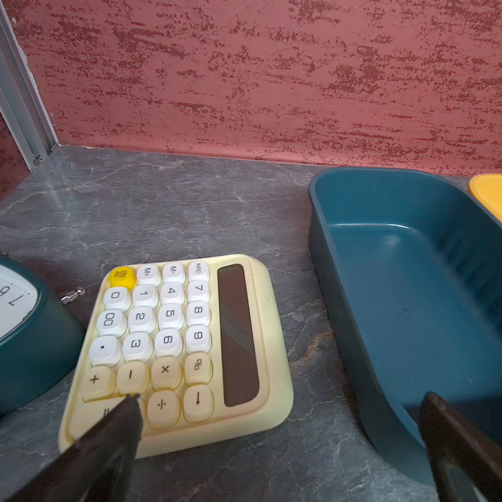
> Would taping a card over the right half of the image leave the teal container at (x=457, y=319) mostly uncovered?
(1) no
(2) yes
(1)
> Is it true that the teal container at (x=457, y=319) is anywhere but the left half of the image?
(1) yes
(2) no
(1)
